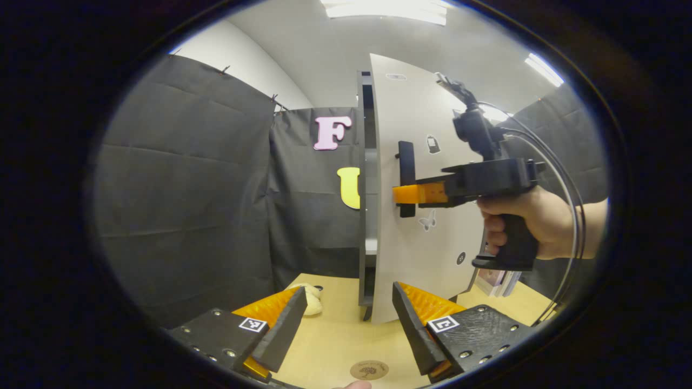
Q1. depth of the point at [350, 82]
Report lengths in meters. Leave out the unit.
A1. 2.398

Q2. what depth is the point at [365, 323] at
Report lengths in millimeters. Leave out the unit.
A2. 442

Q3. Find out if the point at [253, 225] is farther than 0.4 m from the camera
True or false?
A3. true

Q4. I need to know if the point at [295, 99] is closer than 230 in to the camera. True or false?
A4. true

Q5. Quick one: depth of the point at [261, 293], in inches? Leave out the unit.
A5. 39.4

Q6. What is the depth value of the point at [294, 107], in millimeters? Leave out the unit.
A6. 2309

